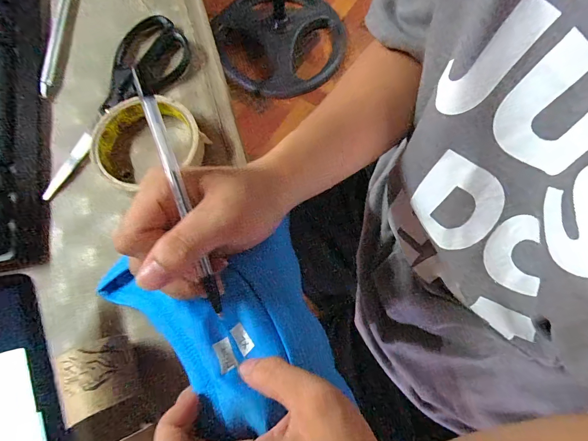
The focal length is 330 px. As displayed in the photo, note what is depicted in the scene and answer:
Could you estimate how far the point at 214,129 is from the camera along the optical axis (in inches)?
11.78

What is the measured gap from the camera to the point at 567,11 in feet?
0.608

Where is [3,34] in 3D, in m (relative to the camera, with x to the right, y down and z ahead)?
(-0.259, -0.165, 0.297)

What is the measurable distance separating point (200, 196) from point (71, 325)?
0.155 meters

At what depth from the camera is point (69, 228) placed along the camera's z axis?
270mm

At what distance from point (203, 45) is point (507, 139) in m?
0.281

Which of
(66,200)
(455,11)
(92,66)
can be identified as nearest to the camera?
(455,11)

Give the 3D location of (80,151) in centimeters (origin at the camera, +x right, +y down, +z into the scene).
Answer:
(-18.1, -5.9, 28.4)

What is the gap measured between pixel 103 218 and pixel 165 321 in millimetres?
113

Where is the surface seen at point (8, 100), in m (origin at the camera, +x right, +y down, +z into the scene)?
(-0.241, -0.101, 0.283)

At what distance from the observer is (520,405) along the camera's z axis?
0.341 m

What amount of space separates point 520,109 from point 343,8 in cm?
149.1

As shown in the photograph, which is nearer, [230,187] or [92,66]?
[230,187]

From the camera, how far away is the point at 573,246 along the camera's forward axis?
20.9 cm

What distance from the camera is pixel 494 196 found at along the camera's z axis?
268 mm

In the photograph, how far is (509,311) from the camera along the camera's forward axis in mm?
311

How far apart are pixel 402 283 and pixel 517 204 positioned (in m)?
0.155

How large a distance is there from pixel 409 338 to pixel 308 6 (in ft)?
4.335

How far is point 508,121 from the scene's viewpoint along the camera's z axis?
0.234 m

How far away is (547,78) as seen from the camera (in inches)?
8.20

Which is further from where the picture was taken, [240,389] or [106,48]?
[106,48]

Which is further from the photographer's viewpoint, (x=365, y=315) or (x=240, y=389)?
(x=365, y=315)

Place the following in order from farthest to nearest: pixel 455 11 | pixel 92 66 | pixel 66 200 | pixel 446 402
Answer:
pixel 446 402
pixel 92 66
pixel 66 200
pixel 455 11
